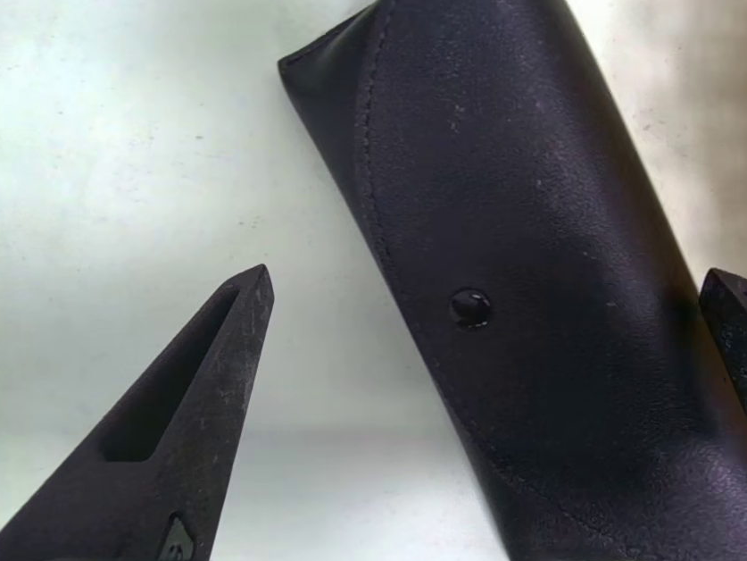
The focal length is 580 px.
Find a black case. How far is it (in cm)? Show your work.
Location: (450, 95)
Edges: (425, 360), (675, 241)
Span in pixels = √((675 - 425)² + (360 - 241)²) = 277 px
True span ≈ 6.3 cm
Distance = focal length × true span / span in pixels = 580 × 6.3 / 277 = 13.2 cm
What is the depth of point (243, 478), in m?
0.17
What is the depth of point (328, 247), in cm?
16.7
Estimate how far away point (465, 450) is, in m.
0.16
